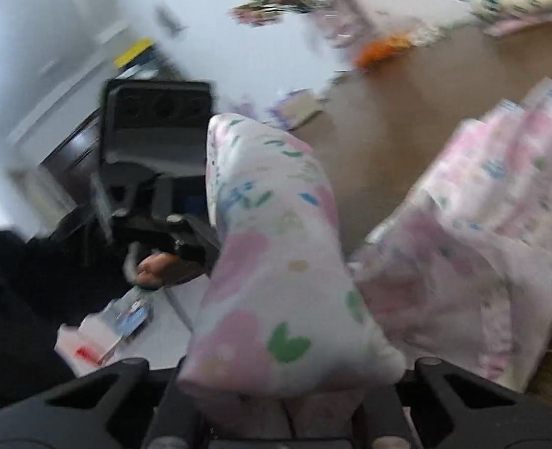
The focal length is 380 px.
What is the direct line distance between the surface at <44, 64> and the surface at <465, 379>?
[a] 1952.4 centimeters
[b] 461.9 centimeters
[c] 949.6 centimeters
b
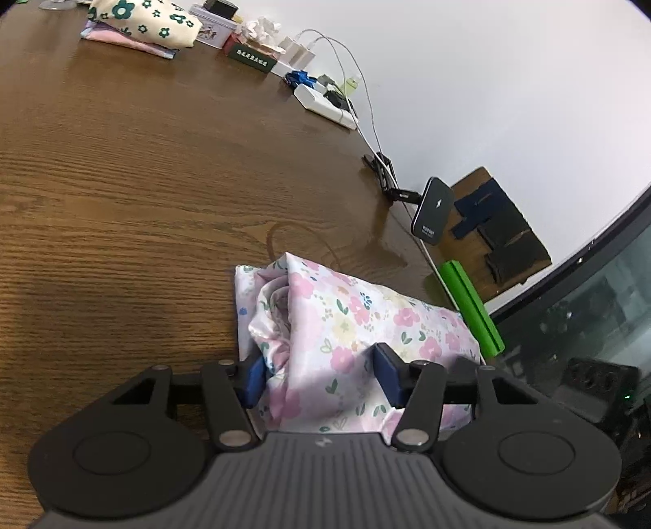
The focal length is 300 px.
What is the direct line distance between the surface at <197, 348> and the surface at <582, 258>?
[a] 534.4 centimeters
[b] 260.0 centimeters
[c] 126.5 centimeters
c
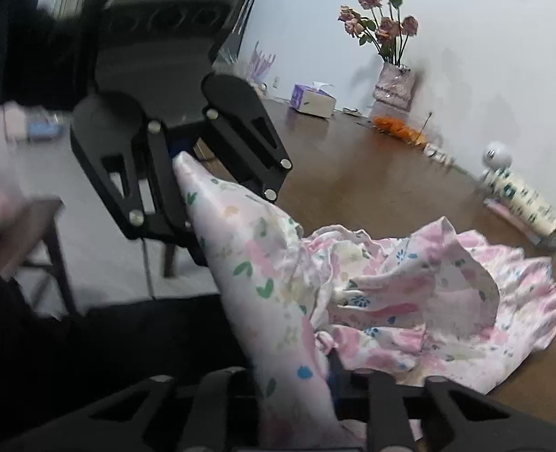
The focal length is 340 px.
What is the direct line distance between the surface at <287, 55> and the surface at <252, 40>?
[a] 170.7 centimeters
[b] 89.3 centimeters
b
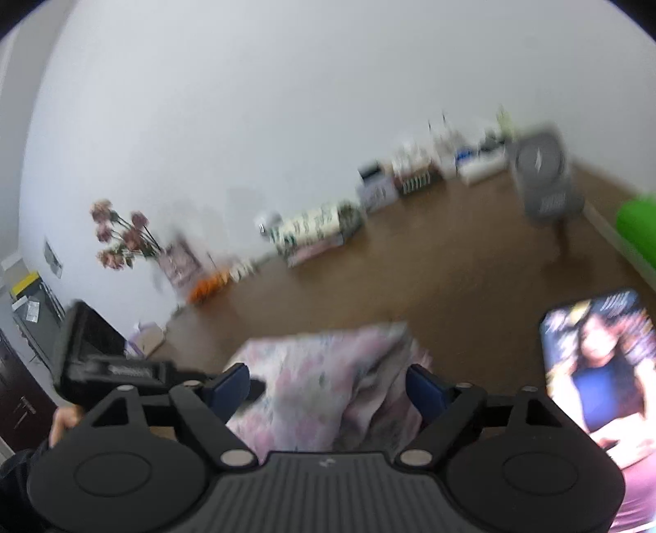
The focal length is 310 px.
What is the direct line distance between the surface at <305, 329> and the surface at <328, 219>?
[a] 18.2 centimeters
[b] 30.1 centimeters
b
